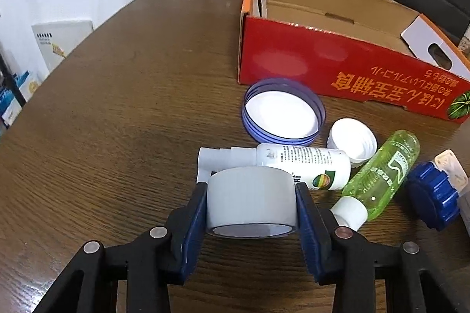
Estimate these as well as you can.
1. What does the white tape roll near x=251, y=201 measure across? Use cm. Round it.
Somewhere near 4 cm.
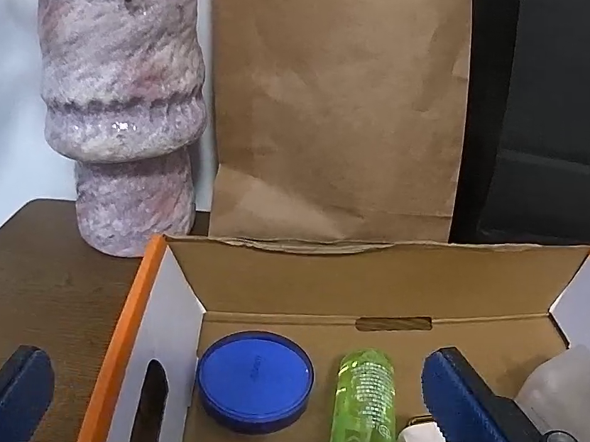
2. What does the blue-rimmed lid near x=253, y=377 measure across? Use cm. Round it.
Somewhere near 6 cm.
